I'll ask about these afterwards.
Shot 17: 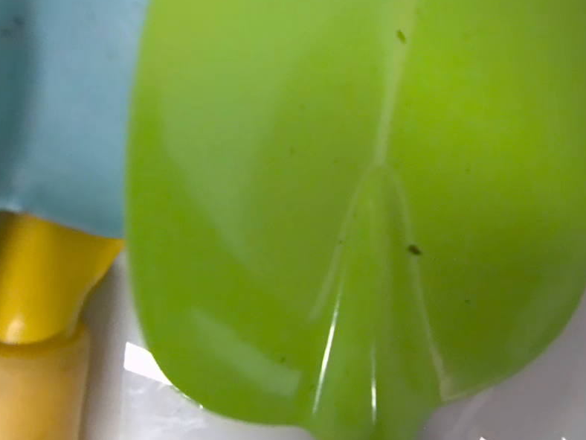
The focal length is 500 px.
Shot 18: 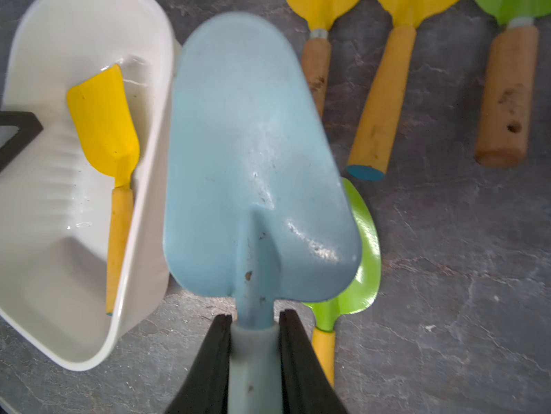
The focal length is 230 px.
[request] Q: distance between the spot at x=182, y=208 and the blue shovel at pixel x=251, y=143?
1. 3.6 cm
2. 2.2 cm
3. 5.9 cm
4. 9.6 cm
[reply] 1. 3.6 cm
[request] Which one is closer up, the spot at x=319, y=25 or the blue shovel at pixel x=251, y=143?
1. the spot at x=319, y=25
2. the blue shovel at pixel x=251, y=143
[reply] 2. the blue shovel at pixel x=251, y=143
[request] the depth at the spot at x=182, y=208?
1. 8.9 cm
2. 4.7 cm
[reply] 1. 8.9 cm
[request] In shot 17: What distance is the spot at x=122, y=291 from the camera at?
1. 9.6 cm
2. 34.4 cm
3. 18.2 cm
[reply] 1. 9.6 cm
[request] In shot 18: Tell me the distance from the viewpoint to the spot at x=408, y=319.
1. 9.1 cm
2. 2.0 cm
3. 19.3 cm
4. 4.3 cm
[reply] 3. 19.3 cm
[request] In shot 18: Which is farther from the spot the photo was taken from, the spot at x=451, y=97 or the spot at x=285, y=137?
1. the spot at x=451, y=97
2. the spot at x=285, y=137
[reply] 1. the spot at x=451, y=97
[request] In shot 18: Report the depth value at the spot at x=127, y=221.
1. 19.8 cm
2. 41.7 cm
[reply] 1. 19.8 cm
